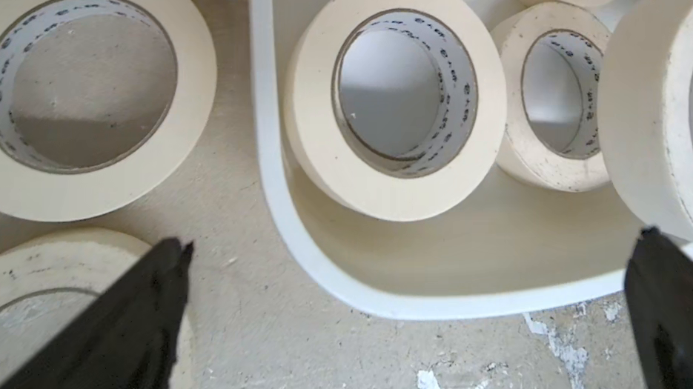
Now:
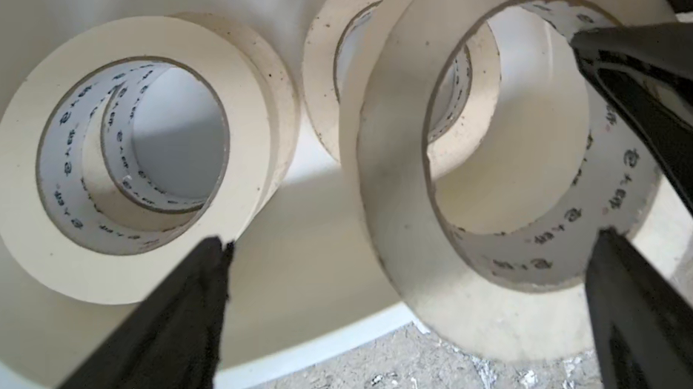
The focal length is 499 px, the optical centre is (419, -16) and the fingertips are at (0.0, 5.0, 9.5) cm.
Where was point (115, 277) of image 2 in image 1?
[385, 193]
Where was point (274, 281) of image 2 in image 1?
[435, 246]
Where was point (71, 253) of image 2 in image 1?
[351, 161]
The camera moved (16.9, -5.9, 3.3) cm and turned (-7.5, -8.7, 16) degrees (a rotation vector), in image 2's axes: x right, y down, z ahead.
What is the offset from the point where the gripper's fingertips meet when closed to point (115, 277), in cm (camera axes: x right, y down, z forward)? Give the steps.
In image 1: (385, 193)
Lens distortion: small
Corrected for the turn = (385, 193) rotated by (7.5, 8.7, -16) degrees = (508, 113)
Disparity in x = 508 − 115 = 393 px
Pixels from centre = 508 − 419 = 89 px
Depth = (focal length × move right − pixels from centre × move ahead) ÷ disparity = (499 × 16.9 − 89 × 3.3) ÷ 393 = (8433.1 − 293.7) ÷ 393 = 8139.4 ÷ 393 = 20.7 cm
Right of the camera ≈ -12.6 cm
Down from the camera ≈ 11.4 cm
From the fingertips = (right, down, depth) − fingertips = (-12.6, 11.4, 20.7) − (0.0, 5.0, 9.5) = (-12.6, 6.4, 11.2) cm
Between the fingers? no
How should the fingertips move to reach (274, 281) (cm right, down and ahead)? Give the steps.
In image 1: (435, 246)
Lens distortion: small
Corrected for the turn = (435, 246) rotated by (7.5, 8.7, -16) degrees = (569, 150)
Disparity in x = 569 − 274 = 295 px
Pixels from centre = 569 − 419 = 150 px
Depth = (focal length × move right − pixels from centre × move ahead) ÷ disparity = (499 × 16.9 − 150 × 3.3) ÷ 295 = (8433.1 − 495) ÷ 295 = 7938.1 ÷ 295 = 26.9 cm
Right of the camera ≈ -7.8 cm
Down from the camera ≈ 15.0 cm
From the fingertips = (right, down, depth) − fingertips = (-7.8, 15.0, 26.9) − (0.0, 5.0, 9.5) = (-7.8, 10.0, 17.4) cm
Between the fingers? no
